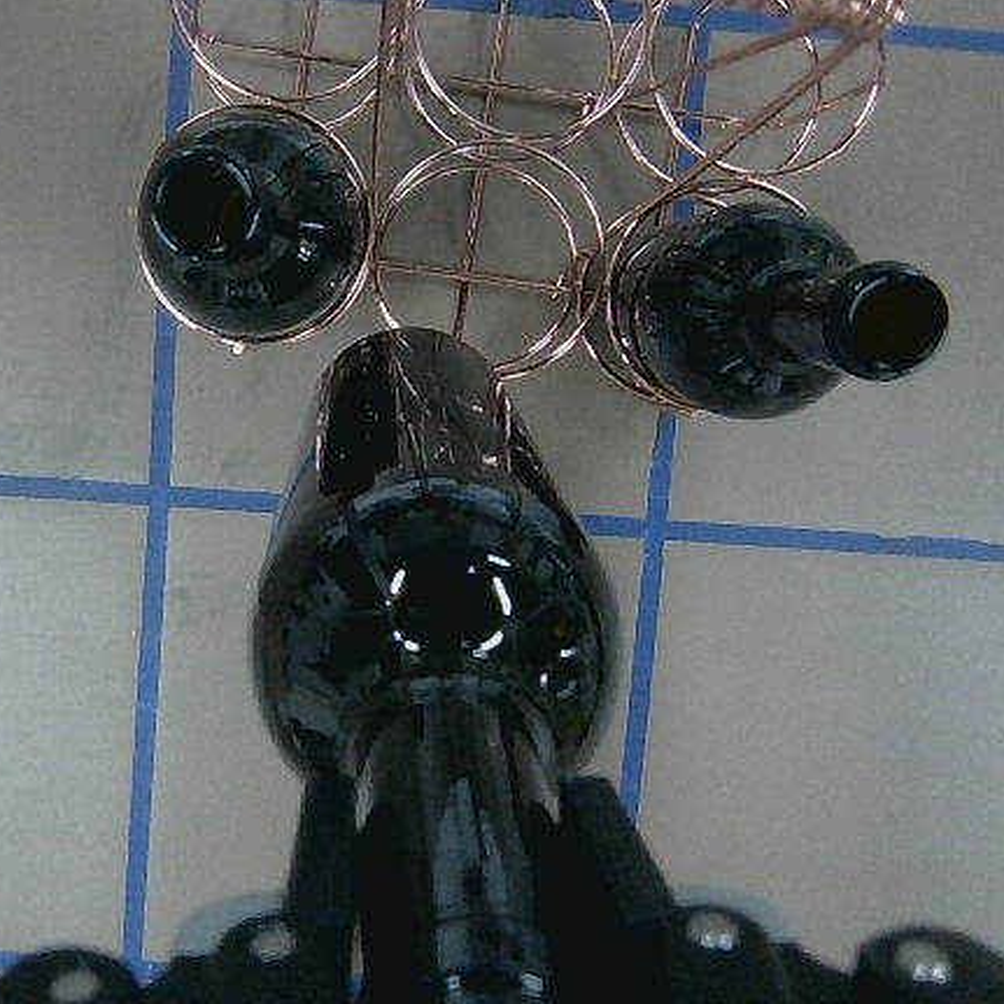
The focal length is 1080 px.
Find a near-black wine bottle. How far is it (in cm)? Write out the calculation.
Pixel: (748, 306)
Opposite edges: (746, 205), (808, 403)
Apparent span = √((808 − 746)² + (403 − 205)²) = 207 px
True span ≈ 6.7 cm
Distance = focal length × true span ÷ apparent span = 1080 × 6.7 ÷ 207 = 35.0 cm
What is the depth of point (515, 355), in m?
0.505
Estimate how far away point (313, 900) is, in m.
0.120
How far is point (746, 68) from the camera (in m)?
0.495
